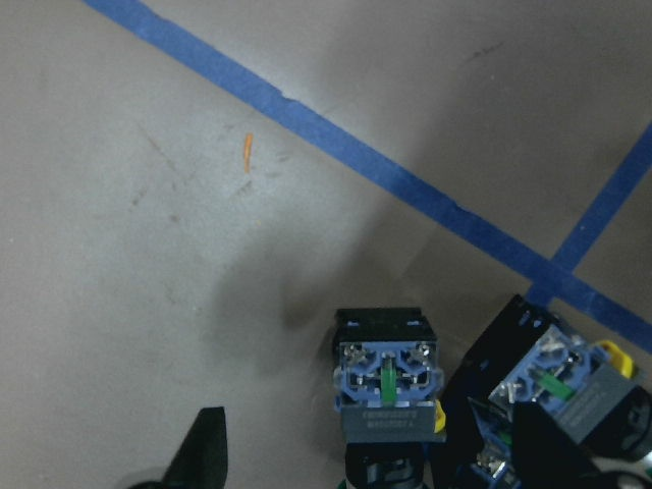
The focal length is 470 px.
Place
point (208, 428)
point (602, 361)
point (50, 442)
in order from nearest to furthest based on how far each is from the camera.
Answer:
point (208, 428) → point (602, 361) → point (50, 442)

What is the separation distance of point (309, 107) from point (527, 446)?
126 millimetres

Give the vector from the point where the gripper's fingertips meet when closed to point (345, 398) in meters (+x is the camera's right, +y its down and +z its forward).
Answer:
(-0.007, -0.005, 0.002)

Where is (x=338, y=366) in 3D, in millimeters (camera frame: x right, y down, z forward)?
(3, 41, 160)

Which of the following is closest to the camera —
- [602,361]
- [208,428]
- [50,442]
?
[208,428]

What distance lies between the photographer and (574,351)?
0.511 ft

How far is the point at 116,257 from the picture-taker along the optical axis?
0.577 feet

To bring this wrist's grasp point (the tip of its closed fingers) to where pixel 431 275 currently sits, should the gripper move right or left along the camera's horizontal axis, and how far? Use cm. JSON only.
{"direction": "right", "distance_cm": 2.6}

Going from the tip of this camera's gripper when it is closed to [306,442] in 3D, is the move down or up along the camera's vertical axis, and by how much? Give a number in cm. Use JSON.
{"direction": "down", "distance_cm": 2.4}

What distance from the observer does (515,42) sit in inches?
6.22

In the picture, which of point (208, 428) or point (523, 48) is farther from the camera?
point (523, 48)

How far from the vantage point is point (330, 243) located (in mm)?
175

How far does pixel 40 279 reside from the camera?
178mm

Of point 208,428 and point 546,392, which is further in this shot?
point 546,392

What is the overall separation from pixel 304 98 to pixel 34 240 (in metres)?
0.11

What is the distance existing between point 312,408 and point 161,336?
0.218 feet

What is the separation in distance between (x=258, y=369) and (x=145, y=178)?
8.4cm

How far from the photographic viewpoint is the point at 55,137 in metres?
0.16

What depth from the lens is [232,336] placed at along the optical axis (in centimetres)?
18.4

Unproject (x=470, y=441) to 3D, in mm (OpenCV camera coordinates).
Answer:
(50, 69, 166)

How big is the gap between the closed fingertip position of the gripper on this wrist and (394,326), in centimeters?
3.2

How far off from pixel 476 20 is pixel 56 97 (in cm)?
14.4

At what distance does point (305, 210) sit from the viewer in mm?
172

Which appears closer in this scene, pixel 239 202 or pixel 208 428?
pixel 208 428

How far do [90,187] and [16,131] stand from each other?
30 millimetres

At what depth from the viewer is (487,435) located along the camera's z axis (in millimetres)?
166

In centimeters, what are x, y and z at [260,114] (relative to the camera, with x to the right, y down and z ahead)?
(-2.4, -4.6, 16.3)
